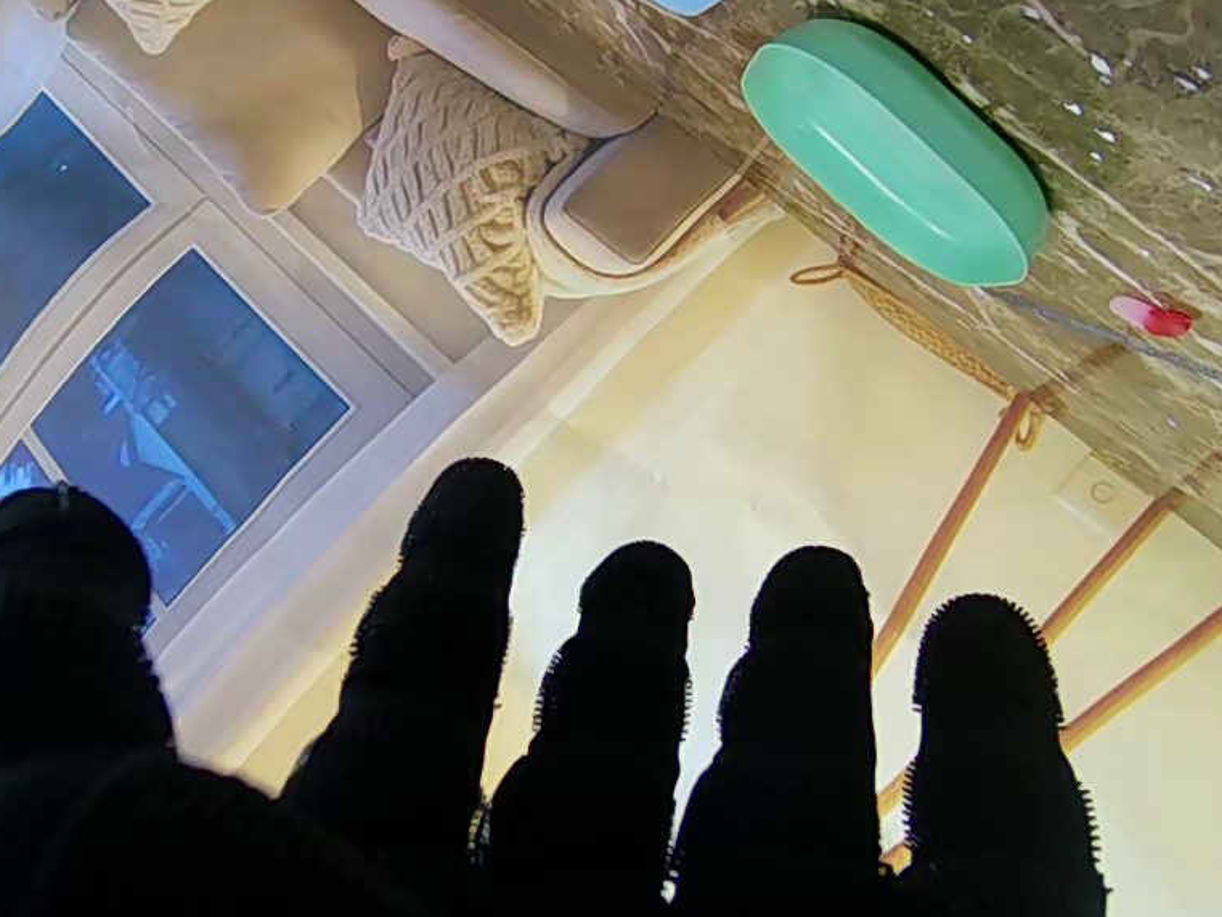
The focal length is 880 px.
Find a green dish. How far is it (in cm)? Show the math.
Position in the image: (896, 148)
Opposite edges: (779, 39), (1027, 270)
Span in the image = √((1027 − 779)² + (270 − 39)²) = 339 px
True span ≈ 12.2 cm
Depth = focal length × true span ÷ span in the image = 880 × 12.2 ÷ 339 = 31.7 cm
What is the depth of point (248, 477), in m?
0.684
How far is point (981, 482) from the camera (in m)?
0.533
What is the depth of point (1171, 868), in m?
0.471
